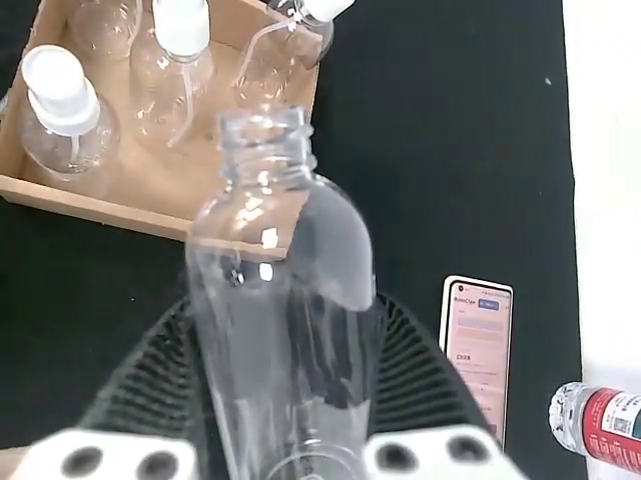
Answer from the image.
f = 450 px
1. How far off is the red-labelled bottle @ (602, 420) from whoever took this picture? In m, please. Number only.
0.395
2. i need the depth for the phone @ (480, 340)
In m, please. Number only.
0.393
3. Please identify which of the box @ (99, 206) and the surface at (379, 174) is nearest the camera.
box @ (99, 206)
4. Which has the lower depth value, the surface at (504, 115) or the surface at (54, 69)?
surface at (54, 69)
